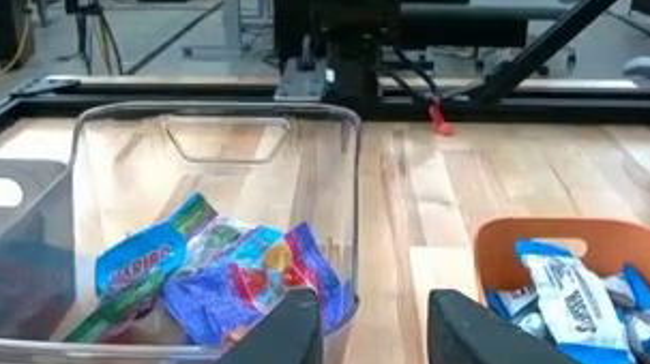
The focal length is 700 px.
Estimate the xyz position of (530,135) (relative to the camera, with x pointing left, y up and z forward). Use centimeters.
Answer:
(-20.5, 4.6, 69.9)

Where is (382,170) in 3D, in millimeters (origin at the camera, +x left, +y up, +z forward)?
(-50, 10, 614)

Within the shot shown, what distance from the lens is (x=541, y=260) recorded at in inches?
14.22

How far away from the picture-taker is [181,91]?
796 millimetres

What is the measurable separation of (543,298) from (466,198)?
228 millimetres

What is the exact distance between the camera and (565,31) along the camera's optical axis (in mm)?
704

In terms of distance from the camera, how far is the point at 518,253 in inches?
14.56

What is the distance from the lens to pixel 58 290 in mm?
391

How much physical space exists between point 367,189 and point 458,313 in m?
0.48

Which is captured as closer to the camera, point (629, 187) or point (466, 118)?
point (629, 187)

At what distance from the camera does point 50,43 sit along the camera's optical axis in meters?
4.74

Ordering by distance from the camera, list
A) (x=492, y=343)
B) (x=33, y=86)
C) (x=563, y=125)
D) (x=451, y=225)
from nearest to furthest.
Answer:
(x=492, y=343), (x=451, y=225), (x=563, y=125), (x=33, y=86)

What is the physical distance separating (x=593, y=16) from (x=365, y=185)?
0.31 m

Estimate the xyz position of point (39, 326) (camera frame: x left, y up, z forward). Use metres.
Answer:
(0.154, -0.078, 0.369)

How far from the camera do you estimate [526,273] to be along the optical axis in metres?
0.40

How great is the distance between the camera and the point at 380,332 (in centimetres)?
39.1

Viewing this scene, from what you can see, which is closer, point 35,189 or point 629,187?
point 35,189

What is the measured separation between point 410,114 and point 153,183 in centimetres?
29.1

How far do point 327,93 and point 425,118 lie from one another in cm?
10.8

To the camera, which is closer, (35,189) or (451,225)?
(35,189)

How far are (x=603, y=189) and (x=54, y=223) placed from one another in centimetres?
43.0

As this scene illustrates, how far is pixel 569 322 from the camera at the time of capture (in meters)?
0.32

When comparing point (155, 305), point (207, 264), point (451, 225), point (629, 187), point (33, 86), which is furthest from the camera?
point (33, 86)
